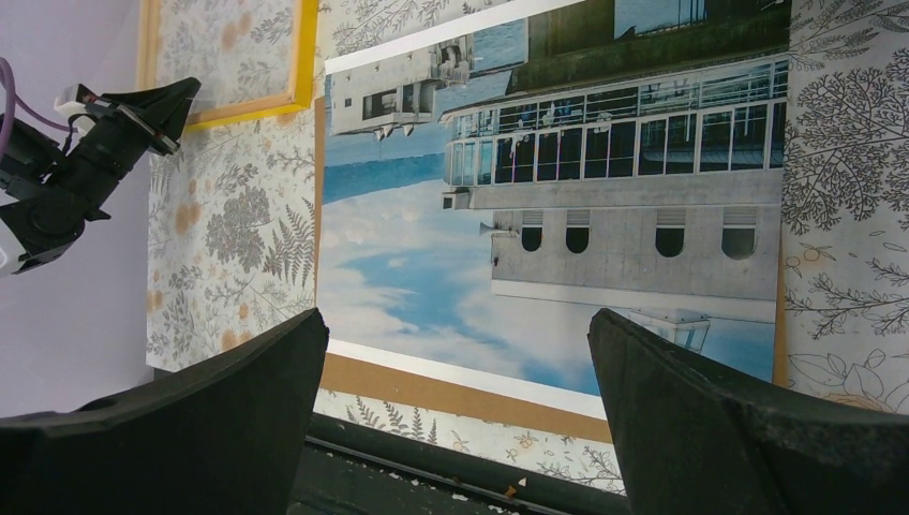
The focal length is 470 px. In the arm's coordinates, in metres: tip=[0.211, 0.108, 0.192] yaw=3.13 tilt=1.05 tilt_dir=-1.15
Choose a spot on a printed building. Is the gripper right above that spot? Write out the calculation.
Printed building: at (620, 160)
Spot straight below the gripper: (628, 297)
Error right in the image: about -0.004 m
Error up in the image: about 0.090 m
Image right, in the arm's axes = (cos(yaw), sin(yaw)) = (cos(3.13), sin(3.13)) = (-1.000, 0.012)
Image up, in the arm's axes = (-sin(yaw), cos(yaw)) = (-0.012, -1.000)
Move = error right * image right + error up * image up = -0.004 * (-1.000, 0.012) + 0.090 * (-0.012, -1.000) = (0.003, -0.090) m
Target = tip + move = (0.211, 0.108) + (0.003, -0.090) = (0.214, 0.018) m
Distance to move = sqrt(0.003^2 + (-0.090)^2) = 0.090 m
Lined up (within 0.02 m)? 0.090 >= 0.02, so no
